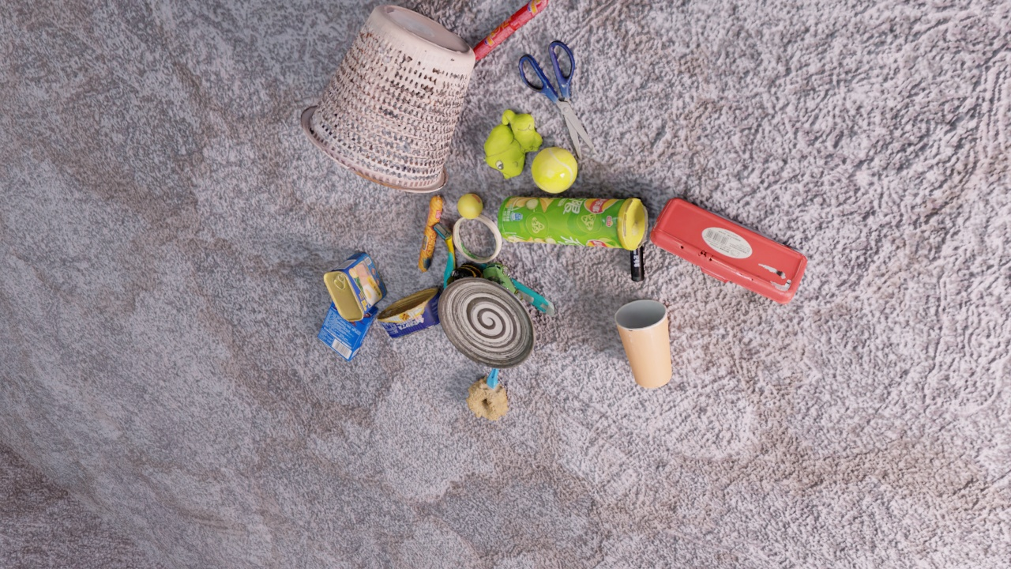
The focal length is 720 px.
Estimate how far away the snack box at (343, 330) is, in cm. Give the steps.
Opposite edges: (373, 306), (344, 359)
True span across the view ≈ 11.9 cm
Span in the image = √((373 - 344)² + (359 - 306)²) = 60 px
Distance from the camera = focal length × true span / span in the image = 720 × 11.9 / 60 = 142.8 cm
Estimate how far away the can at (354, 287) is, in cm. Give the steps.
Opposite edges: (342, 263), (367, 313)
True span across the view ≈ 10.2 cm
Span in the image = √((367 - 342)² + (313 - 263)²) = 56 px
Distance from the camera = focal length × true span / span in the image = 720 × 10.2 / 56 = 131.1 cm
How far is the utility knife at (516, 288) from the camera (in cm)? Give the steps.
Opposite edges: (480, 265), (555, 311)
True span across the view ≈ 14.6 cm
Span in the image = √((555 - 480)² + (311 - 265)²) = 88 px
Distance from the camera = focal length × true span / span in the image = 720 × 14.6 / 88 = 119.5 cm
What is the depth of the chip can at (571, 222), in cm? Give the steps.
Opposite edges: (496, 221), (647, 224)
True span across the view ≈ 21.8 cm
Span in the image = √((647 - 496)² + (224 - 221)²) = 151 px
Distance from the camera = focal length × true span / span in the image = 720 × 21.8 / 151 = 103.9 cm
